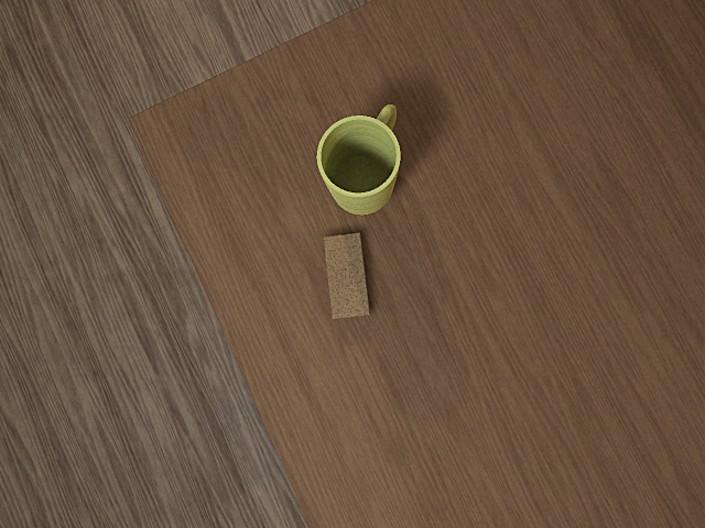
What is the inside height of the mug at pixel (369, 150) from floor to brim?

0.093 m

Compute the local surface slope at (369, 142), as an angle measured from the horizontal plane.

88 deg

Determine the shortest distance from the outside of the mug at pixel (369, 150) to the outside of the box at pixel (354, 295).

0.020 m

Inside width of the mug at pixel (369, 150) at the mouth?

0.064 m

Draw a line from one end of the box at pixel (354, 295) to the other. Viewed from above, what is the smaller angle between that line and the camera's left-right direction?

83 deg

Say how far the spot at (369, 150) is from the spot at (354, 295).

0.146 m

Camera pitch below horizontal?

84 deg

